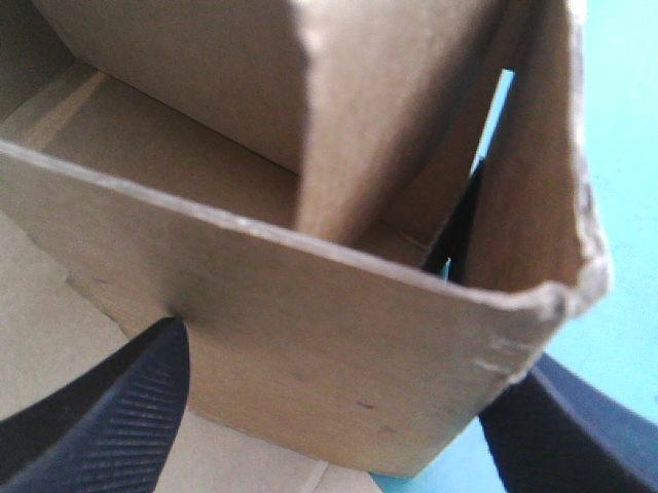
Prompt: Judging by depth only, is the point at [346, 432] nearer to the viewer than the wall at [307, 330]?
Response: no

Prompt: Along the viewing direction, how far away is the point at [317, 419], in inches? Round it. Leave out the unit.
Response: 6

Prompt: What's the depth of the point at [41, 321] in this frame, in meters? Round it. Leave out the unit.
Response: 0.25

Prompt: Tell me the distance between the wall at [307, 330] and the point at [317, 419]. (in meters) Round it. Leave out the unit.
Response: 0.07

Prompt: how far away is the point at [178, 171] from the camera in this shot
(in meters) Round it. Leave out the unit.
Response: 0.28

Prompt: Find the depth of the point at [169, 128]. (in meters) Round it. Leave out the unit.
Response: 0.29

